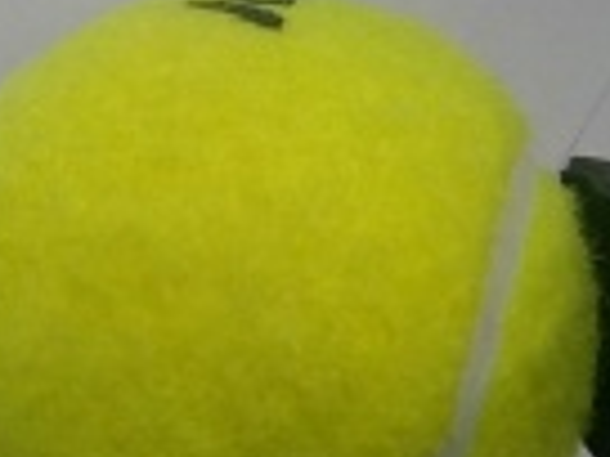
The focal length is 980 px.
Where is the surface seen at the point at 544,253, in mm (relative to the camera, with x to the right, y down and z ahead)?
(17, 2, 74)

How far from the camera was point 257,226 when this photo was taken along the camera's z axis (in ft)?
0.20

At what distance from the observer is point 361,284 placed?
0.200 ft

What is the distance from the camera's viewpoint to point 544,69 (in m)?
0.18

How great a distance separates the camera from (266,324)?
0.194ft

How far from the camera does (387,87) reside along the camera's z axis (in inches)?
2.72

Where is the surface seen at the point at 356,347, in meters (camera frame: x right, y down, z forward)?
(0.003, 0.007, 0.060)

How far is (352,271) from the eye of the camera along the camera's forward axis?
0.200ft

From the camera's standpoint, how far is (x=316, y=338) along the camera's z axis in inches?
2.34

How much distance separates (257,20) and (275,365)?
0.03 metres

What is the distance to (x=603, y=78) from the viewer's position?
187mm

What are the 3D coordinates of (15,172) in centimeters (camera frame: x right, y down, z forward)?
(-2.0, -0.4, 6.5)

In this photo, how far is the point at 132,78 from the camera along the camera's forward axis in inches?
2.61
